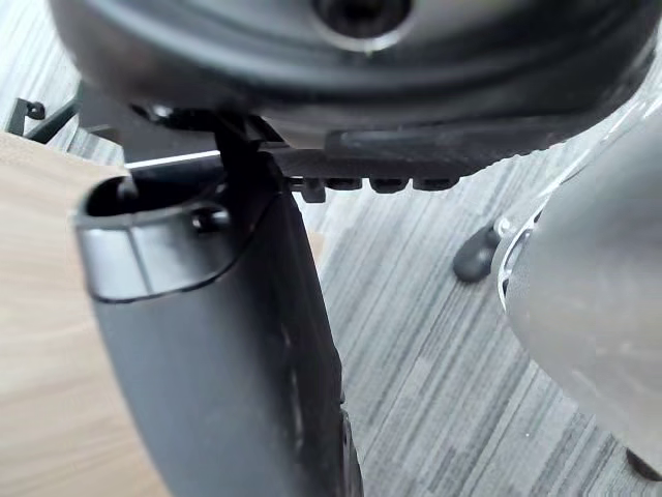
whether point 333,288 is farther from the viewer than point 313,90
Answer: yep
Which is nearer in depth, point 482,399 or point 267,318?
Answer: point 267,318
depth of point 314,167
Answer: 7.8 cm
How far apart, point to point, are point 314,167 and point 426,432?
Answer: 65.4 cm
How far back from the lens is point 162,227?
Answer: 4.5 cm
